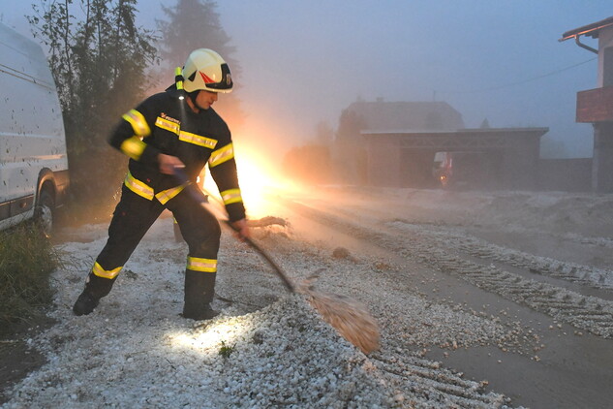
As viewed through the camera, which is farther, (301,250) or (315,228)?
(315,228)

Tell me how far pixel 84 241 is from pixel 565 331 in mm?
6106

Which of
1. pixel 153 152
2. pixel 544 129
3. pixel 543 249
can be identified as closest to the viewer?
pixel 153 152

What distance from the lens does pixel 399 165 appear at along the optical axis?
83.1 ft

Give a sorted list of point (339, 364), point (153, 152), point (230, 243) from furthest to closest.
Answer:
1. point (230, 243)
2. point (153, 152)
3. point (339, 364)

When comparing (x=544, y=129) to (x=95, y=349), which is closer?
(x=95, y=349)

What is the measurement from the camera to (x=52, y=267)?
14.1ft

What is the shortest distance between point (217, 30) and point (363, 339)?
36601 mm

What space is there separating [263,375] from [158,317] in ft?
4.21

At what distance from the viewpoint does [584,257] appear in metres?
7.59

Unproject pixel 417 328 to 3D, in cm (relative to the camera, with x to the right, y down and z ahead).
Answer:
(94, 104, 400)

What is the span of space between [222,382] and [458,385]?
1509mm

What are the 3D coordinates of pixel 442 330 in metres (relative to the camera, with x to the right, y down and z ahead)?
(1.13, 1.06, 3.98)

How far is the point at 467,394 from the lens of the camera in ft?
9.52

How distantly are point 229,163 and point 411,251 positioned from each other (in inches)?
168

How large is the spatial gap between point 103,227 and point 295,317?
6217 millimetres

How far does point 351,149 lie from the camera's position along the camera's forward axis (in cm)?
3931

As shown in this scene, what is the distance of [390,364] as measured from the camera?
124 inches

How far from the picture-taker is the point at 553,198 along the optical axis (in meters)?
15.1

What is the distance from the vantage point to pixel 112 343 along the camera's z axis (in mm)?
3146

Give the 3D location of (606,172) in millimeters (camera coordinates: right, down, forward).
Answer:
(12746, -1377, 20219)

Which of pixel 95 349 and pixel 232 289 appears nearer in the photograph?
pixel 95 349

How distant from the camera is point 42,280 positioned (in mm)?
3957
